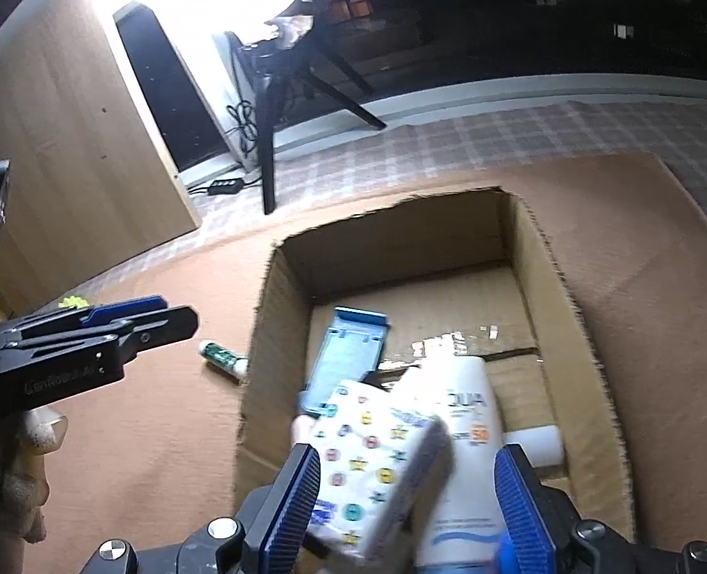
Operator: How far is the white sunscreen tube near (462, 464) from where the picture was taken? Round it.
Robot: The white sunscreen tube near (462, 464) appears at a camera distance of 7 inches.
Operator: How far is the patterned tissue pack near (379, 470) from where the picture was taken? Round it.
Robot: The patterned tissue pack near (379, 470) appears at a camera distance of 6 inches.
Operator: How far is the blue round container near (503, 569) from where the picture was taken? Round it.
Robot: The blue round container near (503, 569) appears at a camera distance of 5 inches.
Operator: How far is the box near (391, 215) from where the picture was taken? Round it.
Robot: The box near (391, 215) appears at a camera distance of 10 inches.
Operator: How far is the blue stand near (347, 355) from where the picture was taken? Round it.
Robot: The blue stand near (347, 355) appears at a camera distance of 10 inches.
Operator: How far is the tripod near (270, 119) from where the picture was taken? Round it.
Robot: The tripod near (270, 119) appears at a camera distance of 16 inches.
